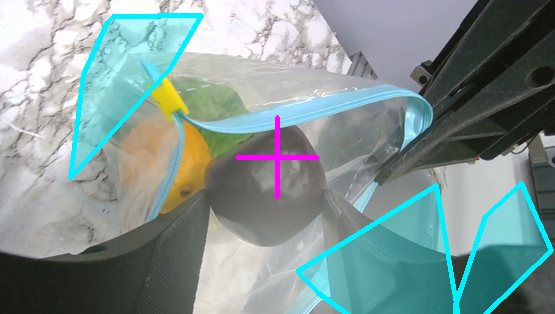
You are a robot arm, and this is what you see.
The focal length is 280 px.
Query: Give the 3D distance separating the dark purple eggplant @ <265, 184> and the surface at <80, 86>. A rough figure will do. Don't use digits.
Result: Twenty-six centimetres
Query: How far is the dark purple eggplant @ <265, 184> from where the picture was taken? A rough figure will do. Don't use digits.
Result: Thirteen centimetres
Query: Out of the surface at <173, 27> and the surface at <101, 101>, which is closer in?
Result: The surface at <101, 101>
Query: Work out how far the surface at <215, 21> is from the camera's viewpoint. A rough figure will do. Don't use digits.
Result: Forty-two centimetres
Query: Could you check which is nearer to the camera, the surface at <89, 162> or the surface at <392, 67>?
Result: The surface at <89, 162>
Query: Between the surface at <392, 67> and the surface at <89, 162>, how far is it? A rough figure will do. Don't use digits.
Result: Seventy centimetres
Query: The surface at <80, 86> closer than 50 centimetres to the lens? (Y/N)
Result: Y
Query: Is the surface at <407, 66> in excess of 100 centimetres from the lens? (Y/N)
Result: N
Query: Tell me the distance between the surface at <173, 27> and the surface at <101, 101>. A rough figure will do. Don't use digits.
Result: Fourteen centimetres
